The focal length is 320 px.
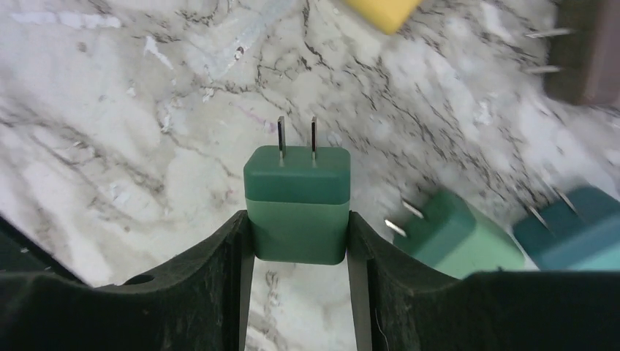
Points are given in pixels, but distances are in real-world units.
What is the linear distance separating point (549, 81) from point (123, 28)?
0.195 meters

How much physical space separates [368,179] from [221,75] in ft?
0.296

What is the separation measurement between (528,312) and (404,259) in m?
0.057

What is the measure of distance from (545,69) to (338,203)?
0.321 ft

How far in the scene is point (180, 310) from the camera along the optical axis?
6.1 centimetres

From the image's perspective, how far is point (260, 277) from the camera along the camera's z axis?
20.5 cm

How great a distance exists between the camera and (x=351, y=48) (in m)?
0.142

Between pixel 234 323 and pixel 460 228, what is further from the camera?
pixel 460 228

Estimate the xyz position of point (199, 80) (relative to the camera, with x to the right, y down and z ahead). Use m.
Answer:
(-0.056, -0.048, 0.158)

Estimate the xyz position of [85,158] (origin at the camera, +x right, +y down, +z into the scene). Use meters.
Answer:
(-0.135, -0.011, 0.188)

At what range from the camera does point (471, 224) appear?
0.459 ft

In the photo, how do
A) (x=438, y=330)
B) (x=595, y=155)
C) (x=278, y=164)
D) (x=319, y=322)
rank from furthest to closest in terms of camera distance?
(x=319, y=322) > (x=595, y=155) > (x=278, y=164) > (x=438, y=330)

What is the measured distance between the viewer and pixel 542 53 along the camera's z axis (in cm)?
13.1

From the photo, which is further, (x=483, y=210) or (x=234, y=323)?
(x=483, y=210)

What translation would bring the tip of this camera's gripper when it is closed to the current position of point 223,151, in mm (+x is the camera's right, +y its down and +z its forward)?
(-43, -33, 23)

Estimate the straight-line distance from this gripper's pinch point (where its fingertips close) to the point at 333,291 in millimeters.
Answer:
76

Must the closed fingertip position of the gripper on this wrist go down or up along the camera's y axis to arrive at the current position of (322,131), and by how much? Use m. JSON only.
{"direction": "up", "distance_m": 0.042}

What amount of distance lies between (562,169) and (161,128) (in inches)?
8.00

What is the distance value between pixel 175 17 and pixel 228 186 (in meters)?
0.088

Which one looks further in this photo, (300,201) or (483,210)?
(483,210)

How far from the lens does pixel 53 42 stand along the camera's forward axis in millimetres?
162

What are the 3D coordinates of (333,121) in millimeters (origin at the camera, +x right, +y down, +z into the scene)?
(11, -28, 156)

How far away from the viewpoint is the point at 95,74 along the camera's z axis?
0.543 ft

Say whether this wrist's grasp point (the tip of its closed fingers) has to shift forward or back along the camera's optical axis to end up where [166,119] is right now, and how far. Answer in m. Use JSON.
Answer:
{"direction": "forward", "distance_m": 0.021}

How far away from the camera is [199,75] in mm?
157

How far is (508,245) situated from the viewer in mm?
144

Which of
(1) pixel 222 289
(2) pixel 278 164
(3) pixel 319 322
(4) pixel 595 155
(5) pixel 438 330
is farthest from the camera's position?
(3) pixel 319 322
